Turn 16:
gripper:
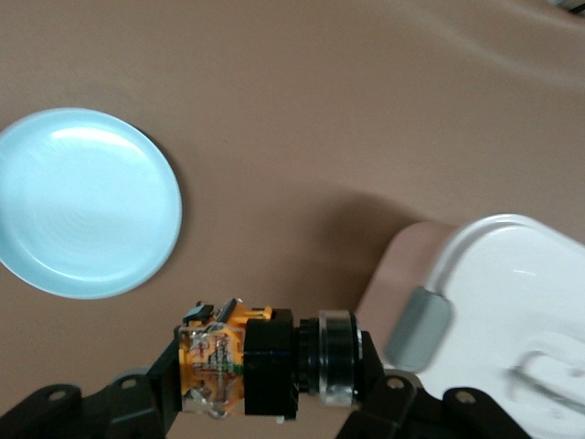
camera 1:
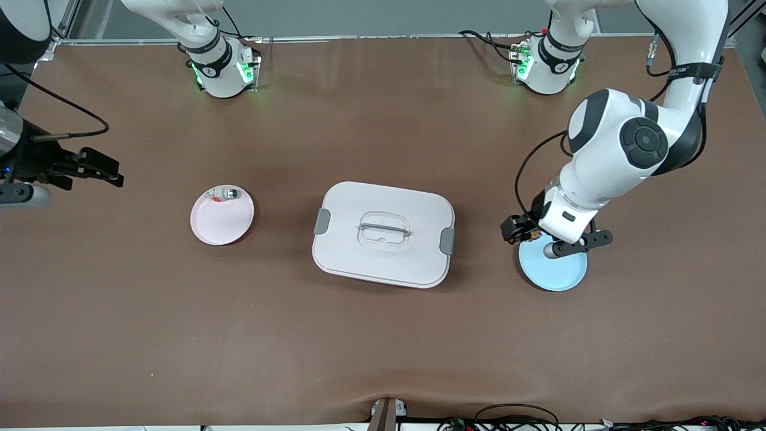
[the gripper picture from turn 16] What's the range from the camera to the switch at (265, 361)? 122 millimetres
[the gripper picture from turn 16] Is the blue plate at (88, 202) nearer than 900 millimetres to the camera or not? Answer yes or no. yes
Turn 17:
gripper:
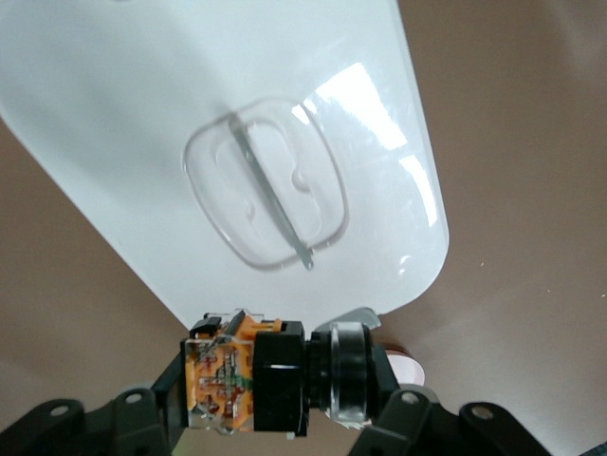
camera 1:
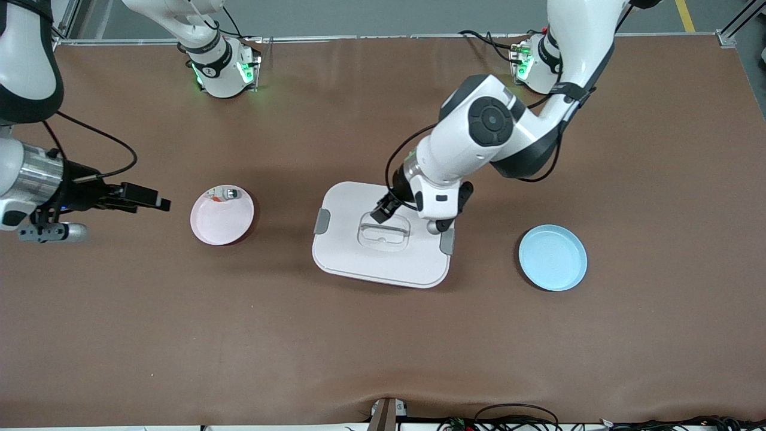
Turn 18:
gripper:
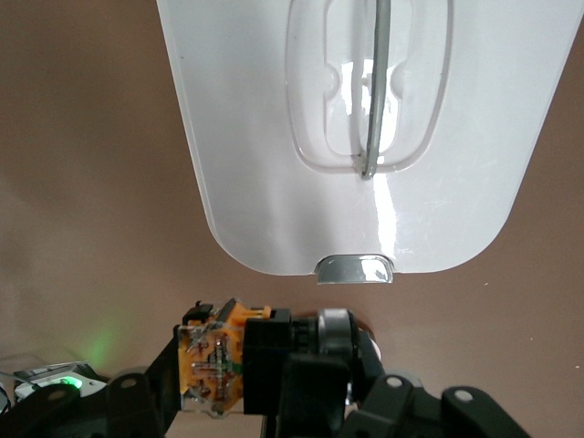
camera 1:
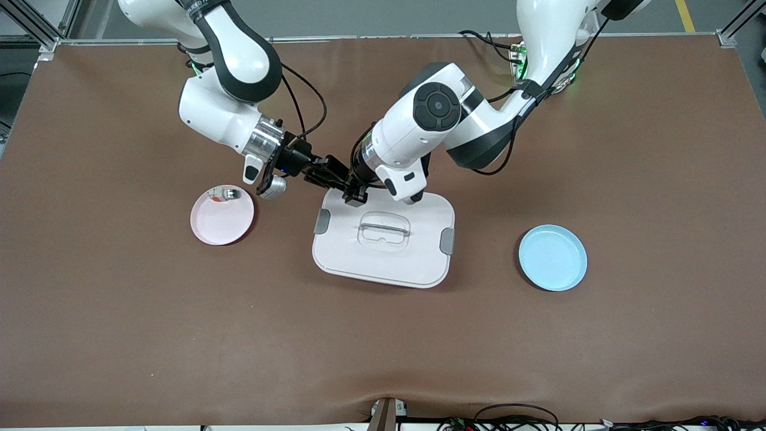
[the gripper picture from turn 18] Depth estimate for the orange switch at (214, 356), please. 124 millimetres
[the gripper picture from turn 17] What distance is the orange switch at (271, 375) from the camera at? 122 millimetres
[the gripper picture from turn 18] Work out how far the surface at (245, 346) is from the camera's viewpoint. 122 millimetres
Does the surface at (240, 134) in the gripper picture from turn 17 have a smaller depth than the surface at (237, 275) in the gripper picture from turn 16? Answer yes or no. yes
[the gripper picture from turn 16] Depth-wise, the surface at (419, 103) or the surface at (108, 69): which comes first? the surface at (108, 69)
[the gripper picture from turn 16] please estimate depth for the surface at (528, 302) 287 millimetres
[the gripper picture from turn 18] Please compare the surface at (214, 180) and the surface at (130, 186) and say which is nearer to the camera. the surface at (214, 180)
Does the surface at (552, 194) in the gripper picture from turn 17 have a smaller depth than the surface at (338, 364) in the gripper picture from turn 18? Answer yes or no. no
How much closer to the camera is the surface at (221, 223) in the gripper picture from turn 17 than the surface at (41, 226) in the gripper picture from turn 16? 87 millimetres
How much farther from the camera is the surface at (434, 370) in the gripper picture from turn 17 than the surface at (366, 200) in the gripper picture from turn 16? 249 millimetres
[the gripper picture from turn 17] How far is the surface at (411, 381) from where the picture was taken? 642 millimetres
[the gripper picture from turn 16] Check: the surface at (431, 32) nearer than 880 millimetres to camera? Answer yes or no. yes
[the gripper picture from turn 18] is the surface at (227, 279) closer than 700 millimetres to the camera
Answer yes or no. yes
